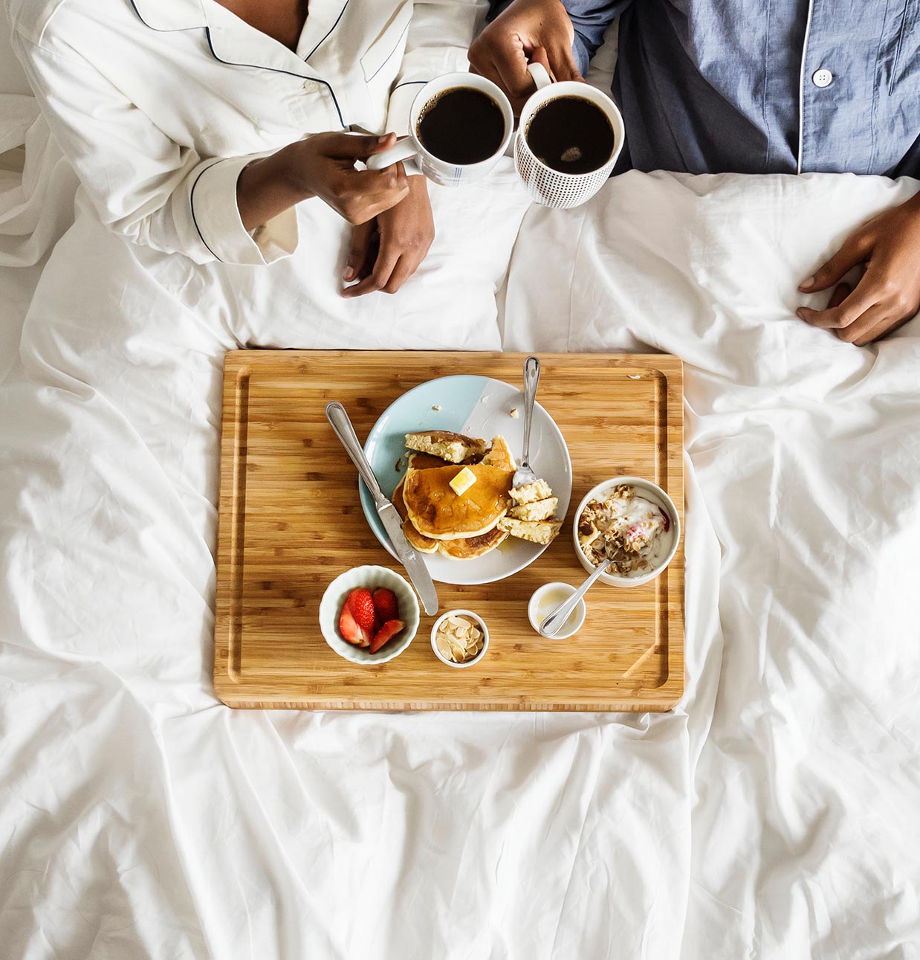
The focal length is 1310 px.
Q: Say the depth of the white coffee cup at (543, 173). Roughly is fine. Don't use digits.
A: Three feet
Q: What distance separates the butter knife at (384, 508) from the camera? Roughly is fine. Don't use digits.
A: Four feet
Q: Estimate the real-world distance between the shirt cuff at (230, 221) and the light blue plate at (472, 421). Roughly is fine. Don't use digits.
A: One foot
